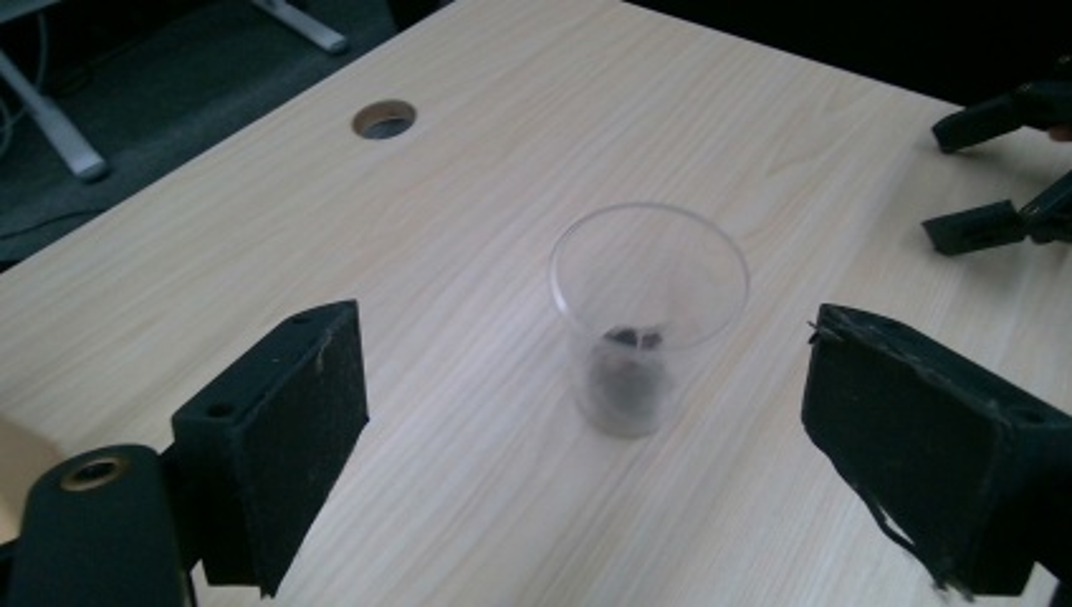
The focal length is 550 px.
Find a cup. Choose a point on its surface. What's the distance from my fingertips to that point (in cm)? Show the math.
Where the fingertips would meet: pixel (582, 340), depth ≈ 11.4 cm
Cup: pixel (648, 271), depth ≈ 24.1 cm
Forward = object depth - fingertip depth = 24.1 - 11.4 = 12.7 cm
Right of the fingertips ≈ 4.0 cm
Down from the fingertips ≈ -2.2 cm
Distance = sqrt(forward^2 + right^2 + down^2) = sqrt(12.7^2 + 4.0^2 + (-2.2)^2) = 13.5 cm
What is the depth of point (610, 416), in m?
0.248
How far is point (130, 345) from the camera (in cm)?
30.7
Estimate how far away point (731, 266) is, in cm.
20.5
